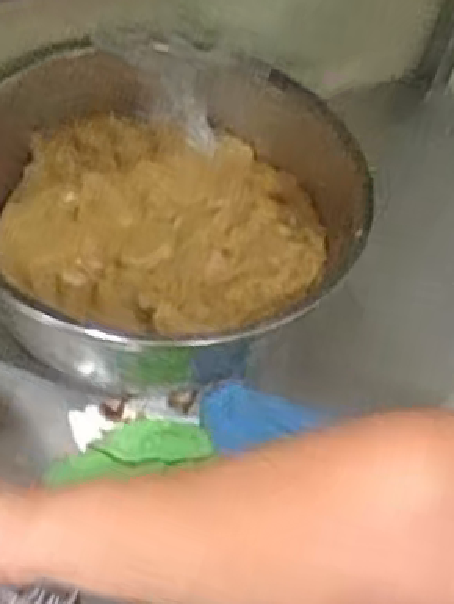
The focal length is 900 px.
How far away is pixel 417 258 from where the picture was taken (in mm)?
1219

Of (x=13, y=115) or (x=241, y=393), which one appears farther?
(x=13, y=115)

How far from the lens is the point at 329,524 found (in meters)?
0.379

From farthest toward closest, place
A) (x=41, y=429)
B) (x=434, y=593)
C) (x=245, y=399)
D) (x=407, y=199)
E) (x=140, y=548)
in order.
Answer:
(x=407, y=199) → (x=41, y=429) → (x=245, y=399) → (x=140, y=548) → (x=434, y=593)

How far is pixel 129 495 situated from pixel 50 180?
1.432 feet

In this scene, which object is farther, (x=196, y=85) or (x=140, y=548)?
(x=196, y=85)

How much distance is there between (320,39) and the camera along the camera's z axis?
1052 mm

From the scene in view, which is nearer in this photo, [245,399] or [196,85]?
[245,399]

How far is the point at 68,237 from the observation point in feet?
2.571

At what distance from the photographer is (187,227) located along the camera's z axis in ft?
2.654

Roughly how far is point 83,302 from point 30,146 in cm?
15.7

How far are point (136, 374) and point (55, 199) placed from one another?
0.640ft

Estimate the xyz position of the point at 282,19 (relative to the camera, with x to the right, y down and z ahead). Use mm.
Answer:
(61, -317, 1018)

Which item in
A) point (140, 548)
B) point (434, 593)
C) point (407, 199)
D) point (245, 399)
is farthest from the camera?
point (407, 199)

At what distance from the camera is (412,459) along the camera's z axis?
0.375 metres

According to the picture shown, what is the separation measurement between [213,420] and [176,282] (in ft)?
0.483

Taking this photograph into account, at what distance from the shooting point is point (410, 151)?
1071 millimetres

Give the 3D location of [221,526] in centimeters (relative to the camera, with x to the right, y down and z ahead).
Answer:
(-0.3, 10.1, 40.4)

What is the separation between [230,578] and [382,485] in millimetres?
85

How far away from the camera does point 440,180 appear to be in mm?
1110

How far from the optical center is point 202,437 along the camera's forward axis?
0.682m

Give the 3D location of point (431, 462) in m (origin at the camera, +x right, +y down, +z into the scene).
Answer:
(0.082, 0.065, 0.370)

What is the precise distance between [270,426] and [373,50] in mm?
575
